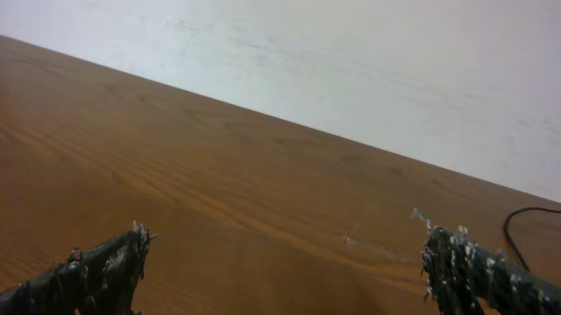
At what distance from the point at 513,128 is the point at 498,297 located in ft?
1.98

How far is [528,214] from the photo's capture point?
0.49m

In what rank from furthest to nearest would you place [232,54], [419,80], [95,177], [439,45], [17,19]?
[17,19] → [232,54] → [419,80] → [439,45] → [95,177]

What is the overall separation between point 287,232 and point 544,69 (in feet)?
1.68

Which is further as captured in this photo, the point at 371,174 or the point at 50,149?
the point at 371,174

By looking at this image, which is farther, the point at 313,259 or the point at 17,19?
the point at 17,19

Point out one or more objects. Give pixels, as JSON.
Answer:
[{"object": "black cable", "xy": [506, 227]}]

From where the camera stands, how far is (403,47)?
516 millimetres

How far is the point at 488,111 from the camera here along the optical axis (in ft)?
1.71

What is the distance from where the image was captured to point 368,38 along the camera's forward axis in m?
0.53

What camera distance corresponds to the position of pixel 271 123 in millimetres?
610

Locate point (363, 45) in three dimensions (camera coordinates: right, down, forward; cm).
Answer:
(16.1, -20.9, 53.3)

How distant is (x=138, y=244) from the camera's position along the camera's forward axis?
9.2 centimetres

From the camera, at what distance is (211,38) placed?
611 mm

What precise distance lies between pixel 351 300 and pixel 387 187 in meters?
0.24

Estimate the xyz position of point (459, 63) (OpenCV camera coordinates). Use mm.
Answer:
(323, -165, 501)

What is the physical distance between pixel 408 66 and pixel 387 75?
0.04 meters

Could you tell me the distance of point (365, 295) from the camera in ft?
0.96
